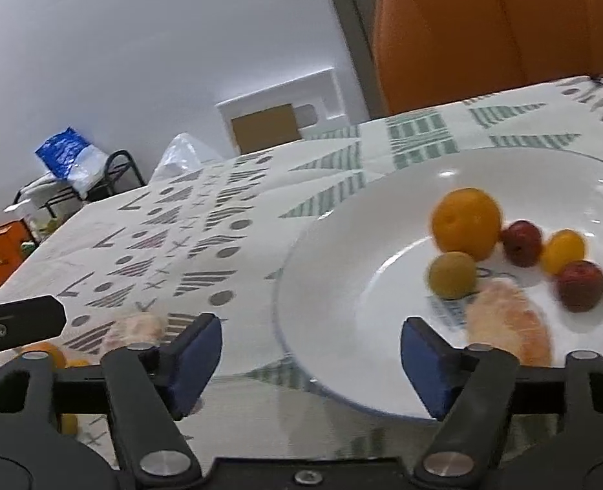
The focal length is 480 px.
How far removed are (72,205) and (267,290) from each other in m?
2.028

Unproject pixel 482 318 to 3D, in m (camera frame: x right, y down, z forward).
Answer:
(0.084, 0.035, 0.214)

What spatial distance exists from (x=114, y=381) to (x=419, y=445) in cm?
15.3

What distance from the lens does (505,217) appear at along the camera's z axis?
28.3cm

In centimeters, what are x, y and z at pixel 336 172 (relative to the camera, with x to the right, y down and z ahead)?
(3.2, -6.5, 43.7)

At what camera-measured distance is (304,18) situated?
1577mm

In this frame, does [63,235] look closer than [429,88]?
Yes

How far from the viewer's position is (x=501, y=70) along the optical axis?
2.242 feet

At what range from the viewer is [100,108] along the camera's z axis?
1.888m

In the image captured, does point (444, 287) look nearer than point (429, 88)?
Yes

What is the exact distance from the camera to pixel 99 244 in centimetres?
50.5

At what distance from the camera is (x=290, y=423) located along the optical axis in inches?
8.96

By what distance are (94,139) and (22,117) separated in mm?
424

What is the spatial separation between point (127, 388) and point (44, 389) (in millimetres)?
16

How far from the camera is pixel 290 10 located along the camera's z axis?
5.139ft

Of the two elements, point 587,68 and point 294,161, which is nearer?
point 294,161

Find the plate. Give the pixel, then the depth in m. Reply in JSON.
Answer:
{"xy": [327, 299], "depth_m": 0.266}

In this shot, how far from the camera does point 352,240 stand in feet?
0.981
